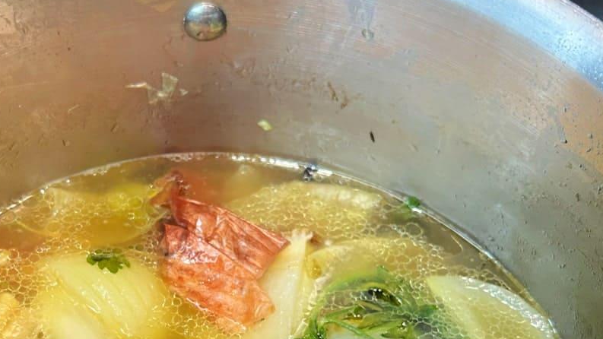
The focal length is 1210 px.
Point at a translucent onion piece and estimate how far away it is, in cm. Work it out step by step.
Position in the image: (102, 308)
Endpoints: (35, 299), (175, 316)
Apparent size = √((175 − 35)² + (316 − 299)²) = 141 px
Actual size ≈ 4.2 cm
Distance from the camera = focal length × actual size ÷ apparent size = 1210 × 4.2 ÷ 141 = 36.0 cm
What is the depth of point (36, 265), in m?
0.370
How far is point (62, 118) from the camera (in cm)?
36.9
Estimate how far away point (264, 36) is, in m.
0.356
